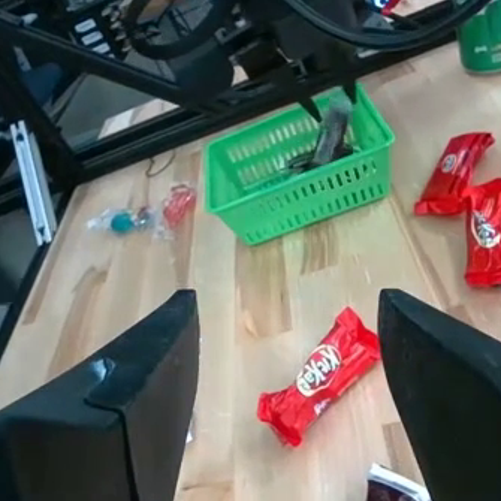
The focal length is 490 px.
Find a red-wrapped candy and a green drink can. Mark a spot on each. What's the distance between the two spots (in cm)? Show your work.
Red-wrapped candy: pixel (344, 355), depth ≈ 28.5 cm
Green drink can: pixel (494, 35), depth ≈ 42.8 cm
Gap across the image ≈ 29.4 cm
Depth gap = 42.8 - 28.5 = 14.3 cm
Distance = √(gap across the image² + depth gap²) = √(29.4² + 14.3²) = 32.7 cm
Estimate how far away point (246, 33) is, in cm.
33.2
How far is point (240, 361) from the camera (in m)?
0.333
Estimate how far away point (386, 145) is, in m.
0.352
